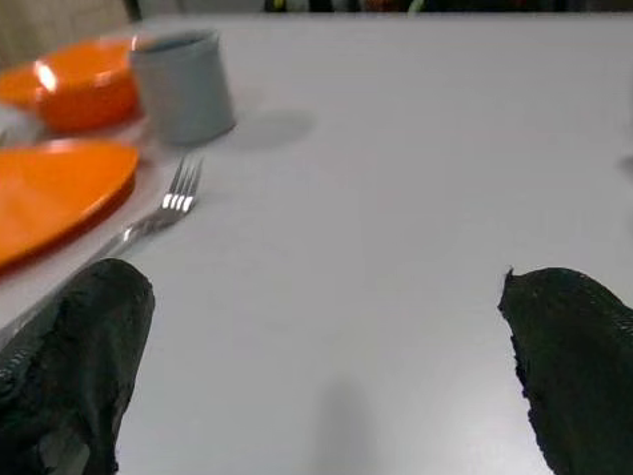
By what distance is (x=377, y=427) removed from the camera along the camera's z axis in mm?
201

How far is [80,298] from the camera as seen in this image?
0.254 feet

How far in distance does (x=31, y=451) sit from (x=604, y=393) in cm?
7.1

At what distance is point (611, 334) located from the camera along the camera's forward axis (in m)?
0.073

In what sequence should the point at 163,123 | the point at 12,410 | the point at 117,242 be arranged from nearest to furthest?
the point at 12,410
the point at 117,242
the point at 163,123

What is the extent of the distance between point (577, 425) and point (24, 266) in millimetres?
344

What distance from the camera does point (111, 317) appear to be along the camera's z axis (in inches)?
3.21

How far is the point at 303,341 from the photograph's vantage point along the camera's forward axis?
9.62 inches

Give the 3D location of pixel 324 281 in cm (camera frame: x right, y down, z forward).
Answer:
(0.4, 2.2, 27.6)

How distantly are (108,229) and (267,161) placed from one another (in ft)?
0.405

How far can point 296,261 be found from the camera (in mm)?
295

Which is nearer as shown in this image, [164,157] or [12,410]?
[12,410]

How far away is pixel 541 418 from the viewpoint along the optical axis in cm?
9.1

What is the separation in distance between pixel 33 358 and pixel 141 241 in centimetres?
28.7

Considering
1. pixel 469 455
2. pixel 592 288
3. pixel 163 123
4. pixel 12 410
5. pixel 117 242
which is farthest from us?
pixel 163 123

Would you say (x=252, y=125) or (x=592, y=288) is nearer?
(x=592, y=288)

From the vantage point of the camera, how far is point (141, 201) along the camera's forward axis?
38.6 centimetres

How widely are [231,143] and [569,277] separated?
0.388m

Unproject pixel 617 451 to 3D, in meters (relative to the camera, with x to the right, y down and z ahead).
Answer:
(0.038, 0.027, 0.070)

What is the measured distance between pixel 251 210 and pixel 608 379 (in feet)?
0.950

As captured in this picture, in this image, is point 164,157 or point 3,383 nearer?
point 3,383

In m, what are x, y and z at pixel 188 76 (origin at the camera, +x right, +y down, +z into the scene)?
(-0.100, -0.126, 0.420)

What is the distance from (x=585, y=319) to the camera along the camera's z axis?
0.078 meters
